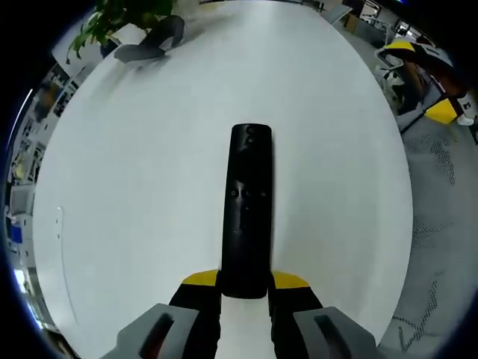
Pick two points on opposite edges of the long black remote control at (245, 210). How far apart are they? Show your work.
True span ~ 3.4 cm
Opposite edges: (224, 210), (271, 211)
Span in the image = sqrt((271 - 224)**2 + (211 - 210)**2) = 47 px
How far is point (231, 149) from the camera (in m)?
0.125
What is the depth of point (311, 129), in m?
0.149
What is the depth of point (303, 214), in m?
0.131
